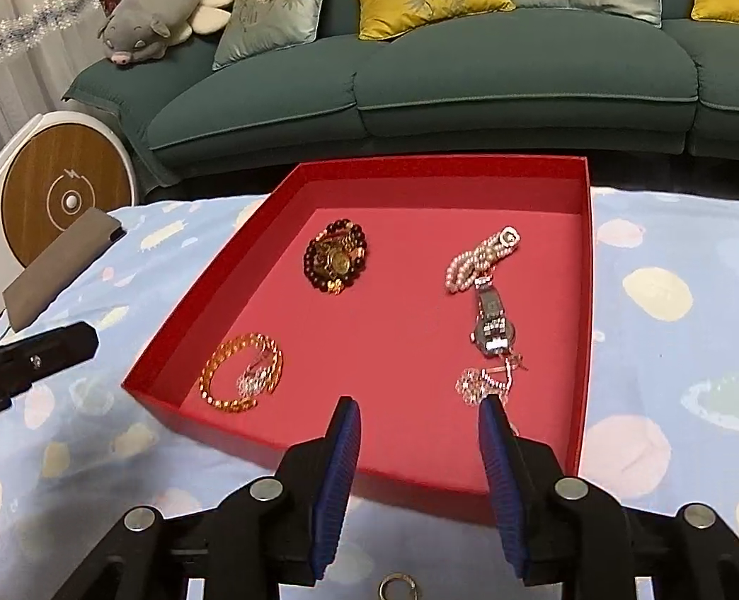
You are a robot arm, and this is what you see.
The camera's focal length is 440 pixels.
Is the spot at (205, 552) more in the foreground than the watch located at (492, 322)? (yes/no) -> Yes.
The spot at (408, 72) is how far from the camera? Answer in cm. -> 80.2 cm.
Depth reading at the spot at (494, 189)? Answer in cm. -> 31.6 cm.
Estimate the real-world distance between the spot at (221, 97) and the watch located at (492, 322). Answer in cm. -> 106.5 cm.
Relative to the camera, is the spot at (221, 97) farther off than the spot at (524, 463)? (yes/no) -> Yes.
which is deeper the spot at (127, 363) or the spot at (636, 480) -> The spot at (127, 363).
